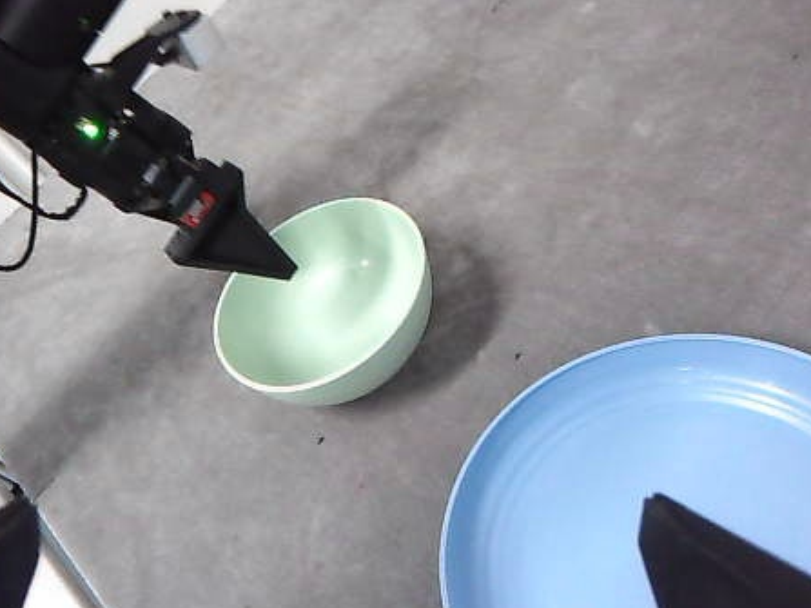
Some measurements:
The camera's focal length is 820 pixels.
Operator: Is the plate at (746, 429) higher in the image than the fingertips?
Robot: yes
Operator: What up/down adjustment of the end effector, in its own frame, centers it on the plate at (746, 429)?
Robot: down: 10.2 centimetres
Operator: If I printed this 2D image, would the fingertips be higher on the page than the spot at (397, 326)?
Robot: no
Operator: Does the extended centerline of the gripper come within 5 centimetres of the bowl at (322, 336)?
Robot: no
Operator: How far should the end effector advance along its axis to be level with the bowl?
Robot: 37.1 centimetres
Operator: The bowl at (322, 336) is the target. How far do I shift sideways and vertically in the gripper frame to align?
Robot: left: 1.1 centimetres and down: 12.0 centimetres
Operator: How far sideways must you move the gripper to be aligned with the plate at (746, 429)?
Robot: right: 18.0 centimetres
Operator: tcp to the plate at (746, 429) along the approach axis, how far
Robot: 21.9 centimetres
